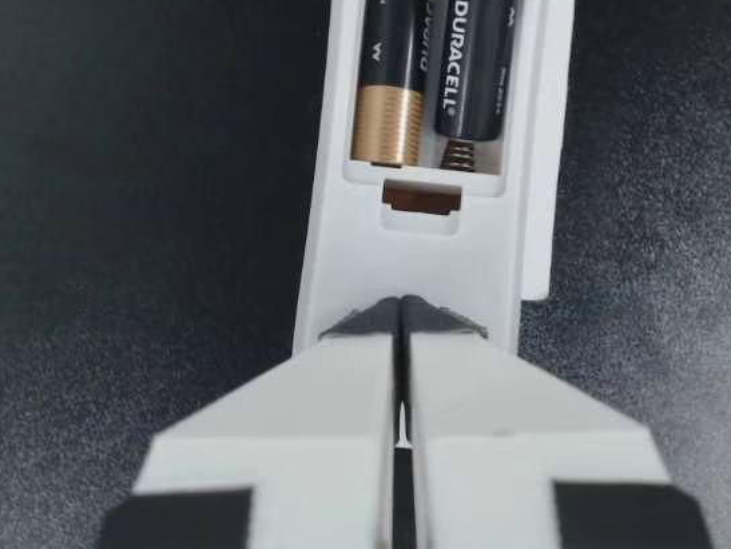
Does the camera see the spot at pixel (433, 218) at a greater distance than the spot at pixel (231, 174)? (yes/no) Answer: no
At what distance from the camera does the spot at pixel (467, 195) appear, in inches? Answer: ~6.5 inches
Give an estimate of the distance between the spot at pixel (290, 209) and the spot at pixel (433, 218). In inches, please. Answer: ~1.6 inches
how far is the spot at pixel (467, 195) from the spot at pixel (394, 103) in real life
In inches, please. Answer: ~0.9 inches
